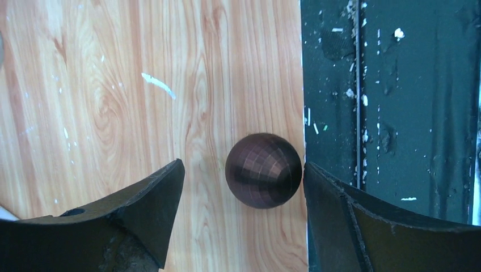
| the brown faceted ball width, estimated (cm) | 4.5 |
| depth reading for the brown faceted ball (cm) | 13.5 |
